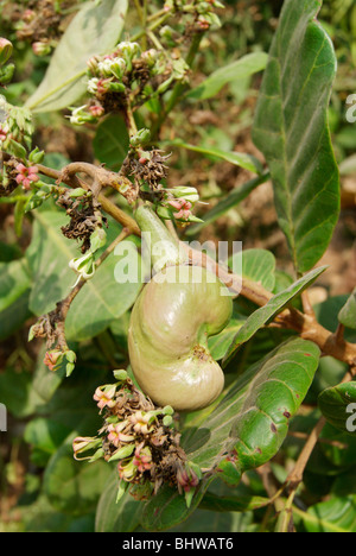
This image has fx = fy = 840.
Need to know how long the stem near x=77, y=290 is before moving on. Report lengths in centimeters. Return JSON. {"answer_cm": 3.8}
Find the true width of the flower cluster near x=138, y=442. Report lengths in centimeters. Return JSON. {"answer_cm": 2.4}
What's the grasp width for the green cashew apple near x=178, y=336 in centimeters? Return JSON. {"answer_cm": 2.3}
